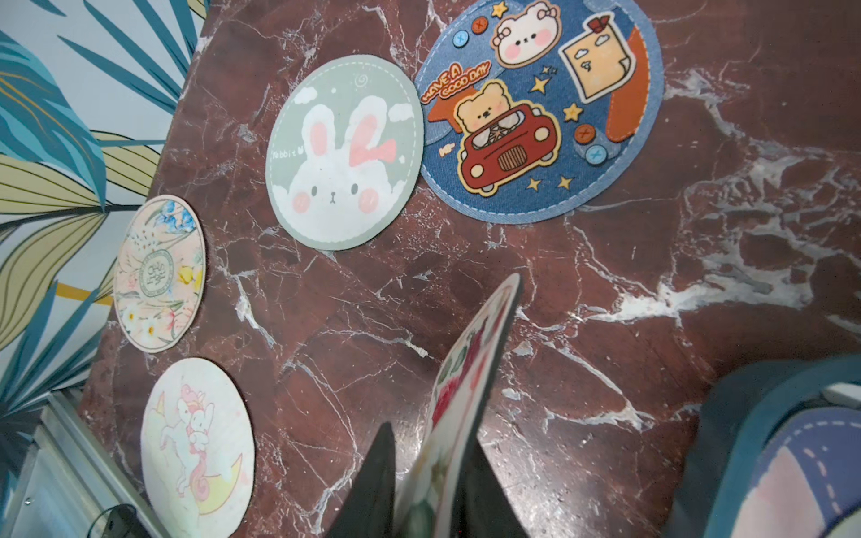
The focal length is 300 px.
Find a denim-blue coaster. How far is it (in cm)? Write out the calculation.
Pixel: (541, 112)
Opposite edges: (422, 111), (657, 111)
Size in the image = 657 - 422 = 235 px
True size ≈ 16.9 cm
Distance = focal length * true size / size in the image = 300 * 16.9 / 235 = 21.6 cm
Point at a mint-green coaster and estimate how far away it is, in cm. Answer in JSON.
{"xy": [345, 152], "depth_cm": 28.7}
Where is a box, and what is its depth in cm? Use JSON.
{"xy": [727, 409], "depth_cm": 14.1}
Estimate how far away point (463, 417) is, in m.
0.079
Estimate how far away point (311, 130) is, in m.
0.303
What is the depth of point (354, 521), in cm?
6.1
